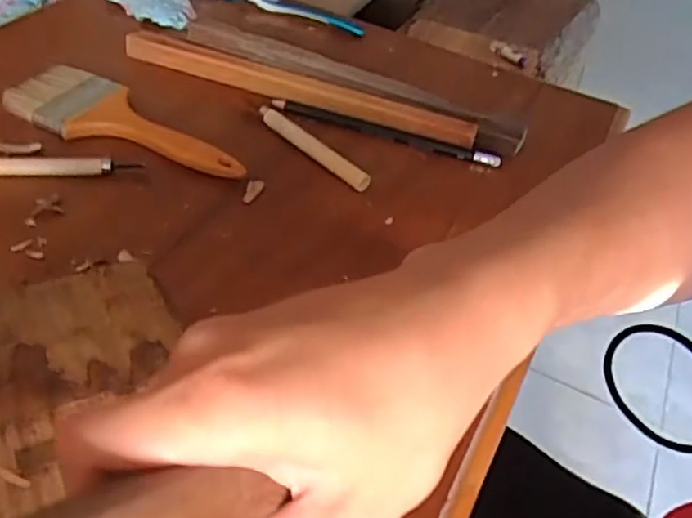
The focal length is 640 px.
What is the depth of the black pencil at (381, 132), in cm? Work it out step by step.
Opposite edges: (282, 109), (503, 164)
True size across the line of sight ≈ 17.1 cm
Size in the image = √((503 − 282)² + (164 − 109)²) = 228 px
Distance = focal length × true size / size in the image = 640 × 17.1 / 228 = 48.0 cm
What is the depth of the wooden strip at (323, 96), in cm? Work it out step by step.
Opposite edges: (125, 41), (474, 140)
True size across the line of sight ≈ 28.5 cm
Size in the image = √((474 − 125)² + (140 − 41)²) = 363 px
Distance = focal length × true size / size in the image = 640 × 28.5 / 363 = 50.2 cm
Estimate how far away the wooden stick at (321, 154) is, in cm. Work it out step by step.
Opposite edges: (259, 109), (367, 187)
True size across the line of sight ≈ 9.5 cm
Size in the image = √((367 − 259)² + (187 − 109)²) = 133 px
Distance = focal length × true size / size in the image = 640 × 9.5 / 133 = 45.7 cm
